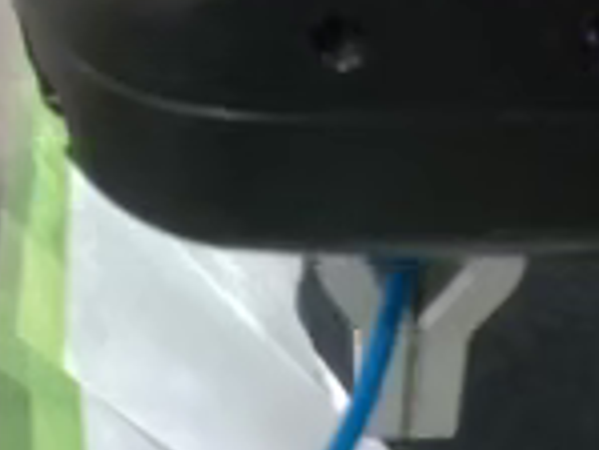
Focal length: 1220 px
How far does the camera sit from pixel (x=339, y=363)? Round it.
Its depth is about 90 centimeters.
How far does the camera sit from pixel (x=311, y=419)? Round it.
Its depth is about 79 centimeters.
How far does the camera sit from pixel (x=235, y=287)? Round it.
Its depth is about 83 centimeters.
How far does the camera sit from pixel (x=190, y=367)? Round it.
Its depth is about 66 centimeters.
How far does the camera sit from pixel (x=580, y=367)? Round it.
Its depth is about 83 centimeters.
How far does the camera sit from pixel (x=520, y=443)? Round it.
Its depth is about 84 centimeters.
